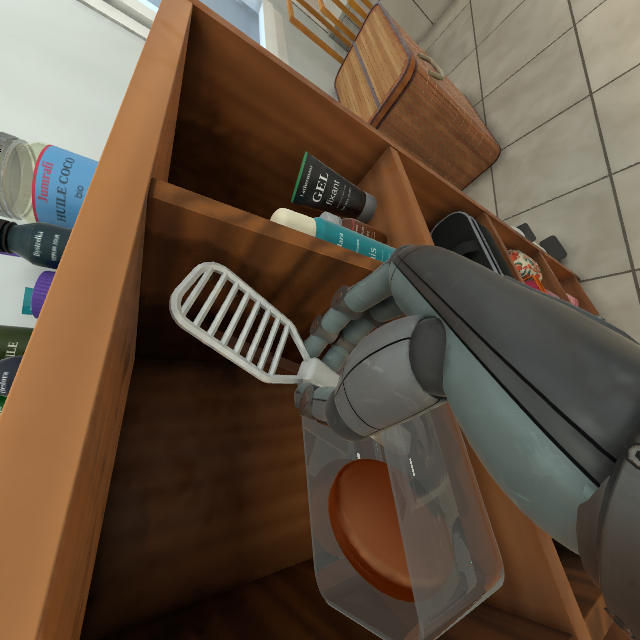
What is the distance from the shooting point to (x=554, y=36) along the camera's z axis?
3.447 feet

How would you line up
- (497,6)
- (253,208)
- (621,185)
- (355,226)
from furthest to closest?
(497,6), (621,185), (253,208), (355,226)

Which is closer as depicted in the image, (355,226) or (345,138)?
(355,226)

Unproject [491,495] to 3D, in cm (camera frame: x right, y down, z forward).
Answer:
(14.4, 14.8, 22.3)

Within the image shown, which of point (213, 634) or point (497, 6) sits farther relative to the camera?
point (497, 6)

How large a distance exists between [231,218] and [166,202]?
3.6 cm

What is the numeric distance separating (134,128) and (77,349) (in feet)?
0.445

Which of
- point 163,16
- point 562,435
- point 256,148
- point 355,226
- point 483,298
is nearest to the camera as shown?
point 562,435

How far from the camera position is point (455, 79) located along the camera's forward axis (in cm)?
142.0

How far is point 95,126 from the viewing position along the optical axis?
19.45 inches

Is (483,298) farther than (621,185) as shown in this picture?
No

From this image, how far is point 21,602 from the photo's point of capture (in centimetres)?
6.8

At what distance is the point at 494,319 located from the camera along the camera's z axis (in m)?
0.069

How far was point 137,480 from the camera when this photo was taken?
294 mm

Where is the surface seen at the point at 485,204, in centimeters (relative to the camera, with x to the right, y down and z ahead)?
(73.8, -51.5, 118.3)

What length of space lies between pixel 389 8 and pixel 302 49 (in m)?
0.733

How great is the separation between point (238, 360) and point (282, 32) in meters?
1.738

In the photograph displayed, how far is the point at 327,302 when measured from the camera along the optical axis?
272 millimetres

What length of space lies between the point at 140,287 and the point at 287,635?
0.982 ft

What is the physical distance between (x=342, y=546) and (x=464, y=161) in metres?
1.416

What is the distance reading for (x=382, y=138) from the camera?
0.392 metres

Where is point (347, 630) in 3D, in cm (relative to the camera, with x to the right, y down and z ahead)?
(2.1, 24.0, 20.5)

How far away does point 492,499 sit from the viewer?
0.730 feet
